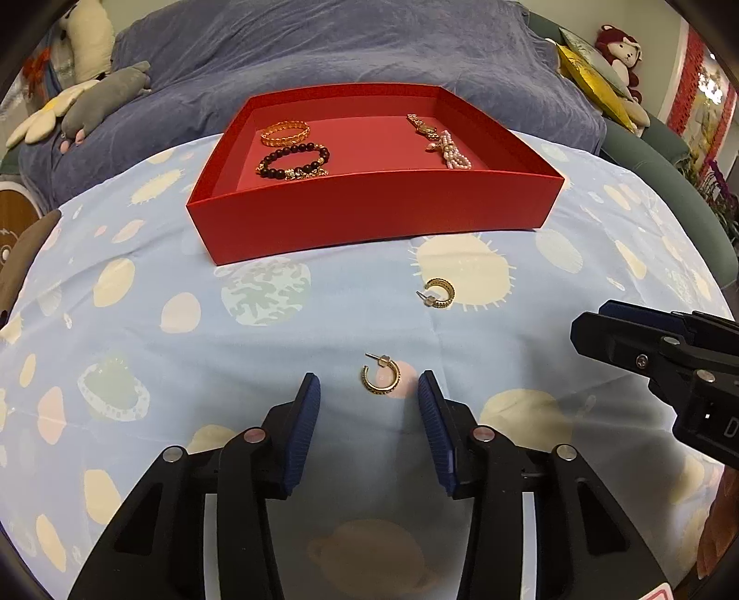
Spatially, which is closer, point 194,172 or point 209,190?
point 209,190

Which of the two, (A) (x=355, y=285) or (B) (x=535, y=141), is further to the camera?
(B) (x=535, y=141)

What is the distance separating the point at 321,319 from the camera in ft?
0.474

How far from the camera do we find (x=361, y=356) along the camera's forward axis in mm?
135

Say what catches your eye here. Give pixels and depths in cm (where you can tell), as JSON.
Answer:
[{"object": "patterned cloth", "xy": [185, 351], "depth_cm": 12.8}, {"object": "red tray", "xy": [370, 217], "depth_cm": 15.9}, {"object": "gold hoop earring", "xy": [380, 377]}]

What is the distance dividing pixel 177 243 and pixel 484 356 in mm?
216

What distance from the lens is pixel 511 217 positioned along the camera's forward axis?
0.178m

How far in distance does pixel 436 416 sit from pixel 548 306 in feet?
0.393

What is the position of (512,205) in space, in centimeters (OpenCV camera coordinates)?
(9.5, -7.1, 16.8)

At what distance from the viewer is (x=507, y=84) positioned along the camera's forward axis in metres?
0.617

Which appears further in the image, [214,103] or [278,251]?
[214,103]

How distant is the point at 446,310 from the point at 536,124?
3.068 ft

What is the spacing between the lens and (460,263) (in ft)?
0.561

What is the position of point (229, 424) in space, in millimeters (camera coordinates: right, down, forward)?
(-64, 52, 111)

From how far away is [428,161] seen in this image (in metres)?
0.238

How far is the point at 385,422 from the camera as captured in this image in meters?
0.118

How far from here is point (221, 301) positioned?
146 mm

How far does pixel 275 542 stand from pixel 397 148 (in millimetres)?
312
